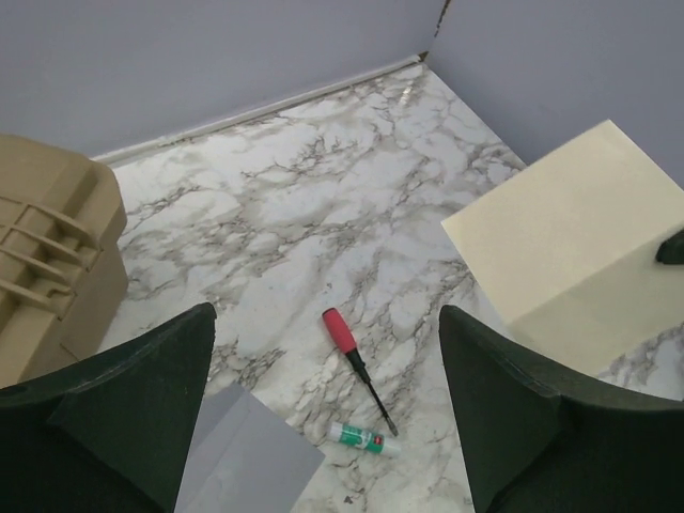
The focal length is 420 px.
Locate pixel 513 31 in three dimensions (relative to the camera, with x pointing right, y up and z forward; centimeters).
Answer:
(28.8, 39.5, 71.1)

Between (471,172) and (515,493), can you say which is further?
(471,172)

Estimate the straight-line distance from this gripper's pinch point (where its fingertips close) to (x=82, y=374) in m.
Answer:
0.080

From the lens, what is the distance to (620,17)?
0.585m

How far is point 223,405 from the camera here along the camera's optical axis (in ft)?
1.467

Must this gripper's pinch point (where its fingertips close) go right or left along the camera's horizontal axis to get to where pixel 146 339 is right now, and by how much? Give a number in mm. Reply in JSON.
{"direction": "left", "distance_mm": 45}

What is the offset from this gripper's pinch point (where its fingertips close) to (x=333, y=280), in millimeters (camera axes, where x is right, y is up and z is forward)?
(-9, -6, 402)

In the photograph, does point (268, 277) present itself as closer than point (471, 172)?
Yes

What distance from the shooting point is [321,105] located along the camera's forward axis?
70.2 centimetres

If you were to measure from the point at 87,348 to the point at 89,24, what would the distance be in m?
0.332

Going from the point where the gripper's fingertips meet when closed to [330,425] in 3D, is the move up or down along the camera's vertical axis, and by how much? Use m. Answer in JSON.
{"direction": "down", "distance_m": 0.158}

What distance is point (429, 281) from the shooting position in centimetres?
58.8

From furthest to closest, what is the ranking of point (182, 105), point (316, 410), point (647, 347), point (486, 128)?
point (486, 128) > point (647, 347) > point (182, 105) > point (316, 410)

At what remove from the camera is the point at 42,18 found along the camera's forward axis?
1.311 feet

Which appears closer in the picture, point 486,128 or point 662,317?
point 662,317

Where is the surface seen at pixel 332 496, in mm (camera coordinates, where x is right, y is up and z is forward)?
(-13, -244, 432)

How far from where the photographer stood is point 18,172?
0.282 meters

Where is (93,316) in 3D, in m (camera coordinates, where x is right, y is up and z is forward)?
(-0.239, -0.052, 0.394)

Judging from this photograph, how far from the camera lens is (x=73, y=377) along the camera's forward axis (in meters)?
0.082

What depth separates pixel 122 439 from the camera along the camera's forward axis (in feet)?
0.282

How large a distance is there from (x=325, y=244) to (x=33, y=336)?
1.183 ft

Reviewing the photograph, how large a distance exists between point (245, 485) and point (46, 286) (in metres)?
0.270

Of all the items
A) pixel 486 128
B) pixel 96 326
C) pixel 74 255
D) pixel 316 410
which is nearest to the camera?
pixel 74 255

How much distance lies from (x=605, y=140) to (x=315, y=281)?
0.377 m

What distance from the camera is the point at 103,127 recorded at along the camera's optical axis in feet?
1.740

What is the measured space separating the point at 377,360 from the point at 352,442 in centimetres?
10.4

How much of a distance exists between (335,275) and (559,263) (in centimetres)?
35.9
